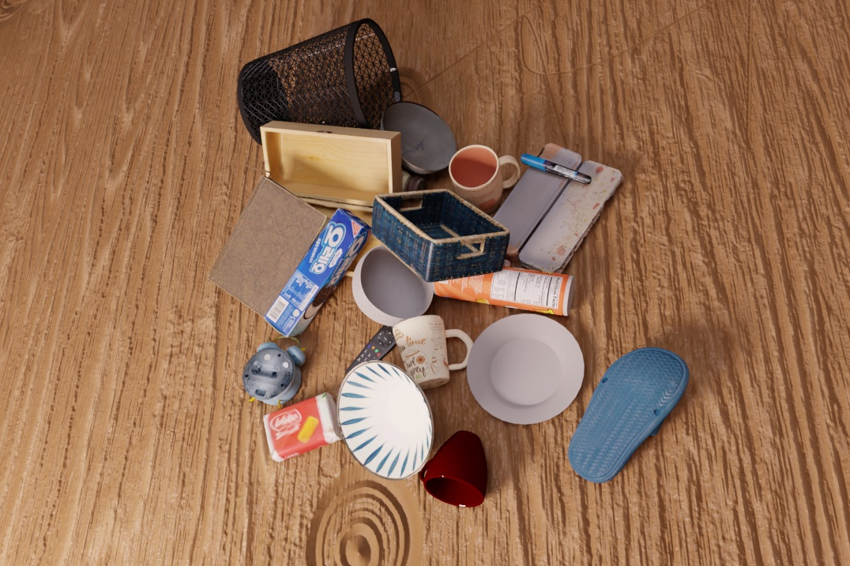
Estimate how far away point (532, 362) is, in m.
1.081
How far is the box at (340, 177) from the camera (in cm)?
125.9
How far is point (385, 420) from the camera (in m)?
1.038
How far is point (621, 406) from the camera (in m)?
0.977
